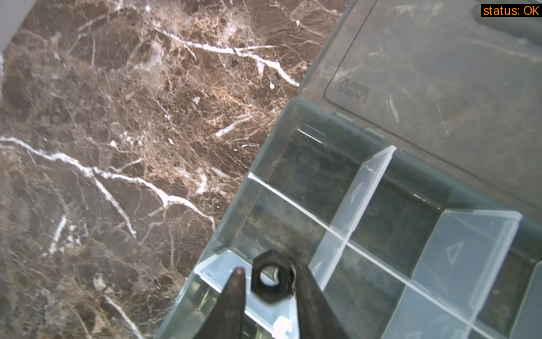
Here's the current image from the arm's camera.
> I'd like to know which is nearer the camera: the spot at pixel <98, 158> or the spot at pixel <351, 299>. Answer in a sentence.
The spot at pixel <351, 299> is in front.
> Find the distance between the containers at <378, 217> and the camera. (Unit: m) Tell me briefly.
Roughly 0.165 meters from the viewpoint.
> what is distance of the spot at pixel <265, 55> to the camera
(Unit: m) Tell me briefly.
Close to 0.205 meters.
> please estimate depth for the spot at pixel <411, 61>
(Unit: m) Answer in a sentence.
The depth is 0.183 meters.
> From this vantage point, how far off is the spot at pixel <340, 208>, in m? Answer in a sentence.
The depth is 0.167 meters.
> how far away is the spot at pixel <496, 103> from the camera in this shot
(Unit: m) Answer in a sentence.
I'd say 0.168 meters.
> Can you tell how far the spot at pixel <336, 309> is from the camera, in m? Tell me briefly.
0.159 meters from the camera.
